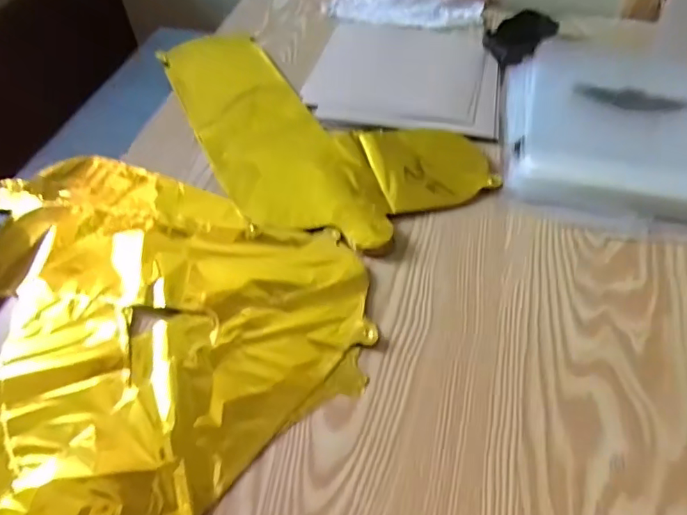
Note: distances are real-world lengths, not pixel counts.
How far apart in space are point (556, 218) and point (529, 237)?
3.7cm

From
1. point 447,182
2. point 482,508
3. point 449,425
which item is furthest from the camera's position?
point 447,182

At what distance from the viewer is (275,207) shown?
498 mm

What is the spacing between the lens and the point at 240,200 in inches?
19.94

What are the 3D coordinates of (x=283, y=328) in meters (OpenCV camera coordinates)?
(-0.048, 0.057, 0.414)

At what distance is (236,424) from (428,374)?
145 mm

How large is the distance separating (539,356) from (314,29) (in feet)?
1.768

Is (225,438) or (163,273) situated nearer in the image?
(225,438)

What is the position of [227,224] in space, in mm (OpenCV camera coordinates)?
(-110, -31, 484)

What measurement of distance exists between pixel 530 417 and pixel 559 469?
37 millimetres

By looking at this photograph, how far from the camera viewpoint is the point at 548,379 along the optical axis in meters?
0.388

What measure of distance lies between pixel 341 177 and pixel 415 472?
0.289 metres

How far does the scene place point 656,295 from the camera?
1.434 ft

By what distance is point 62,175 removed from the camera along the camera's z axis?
550 millimetres

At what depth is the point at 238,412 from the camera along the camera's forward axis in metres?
0.367

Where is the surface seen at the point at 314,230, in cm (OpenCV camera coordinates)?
(-2.7, -2.5, 47.8)

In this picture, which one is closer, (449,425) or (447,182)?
(449,425)

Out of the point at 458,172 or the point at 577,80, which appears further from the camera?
the point at 577,80

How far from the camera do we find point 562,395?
0.380 metres

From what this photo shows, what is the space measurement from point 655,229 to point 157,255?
1.482 feet

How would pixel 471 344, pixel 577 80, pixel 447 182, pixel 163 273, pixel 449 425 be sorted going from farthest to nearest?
pixel 577 80 > pixel 447 182 > pixel 163 273 > pixel 471 344 > pixel 449 425

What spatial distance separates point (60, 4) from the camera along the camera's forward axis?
2.346 ft

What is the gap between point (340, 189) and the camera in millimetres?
509
